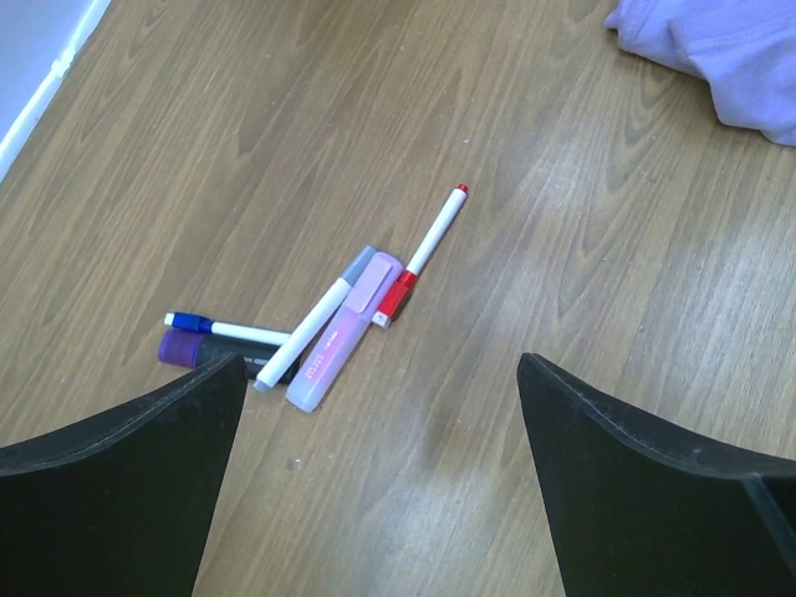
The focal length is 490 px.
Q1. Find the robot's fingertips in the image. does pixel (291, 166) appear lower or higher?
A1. Higher

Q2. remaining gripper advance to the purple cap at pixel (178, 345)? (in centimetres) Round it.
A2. 12 cm

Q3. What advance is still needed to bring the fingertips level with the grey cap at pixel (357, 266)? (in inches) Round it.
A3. 6 in

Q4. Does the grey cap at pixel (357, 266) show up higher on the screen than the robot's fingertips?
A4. Yes

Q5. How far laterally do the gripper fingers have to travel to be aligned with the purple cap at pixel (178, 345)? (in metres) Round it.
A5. 0.15 m left

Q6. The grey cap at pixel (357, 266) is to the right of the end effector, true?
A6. No

